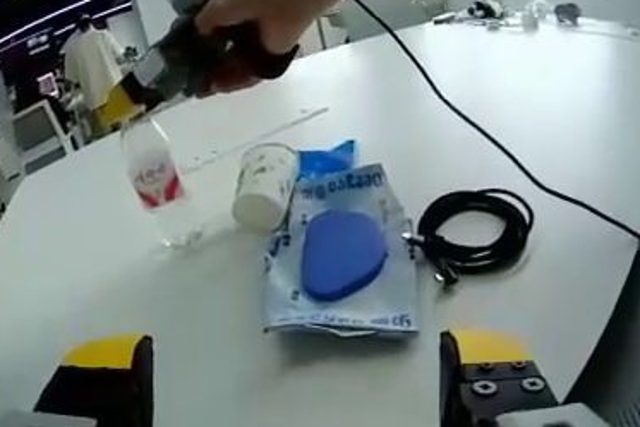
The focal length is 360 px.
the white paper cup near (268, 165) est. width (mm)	57
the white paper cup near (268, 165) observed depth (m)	0.376
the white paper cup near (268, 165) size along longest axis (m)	0.097
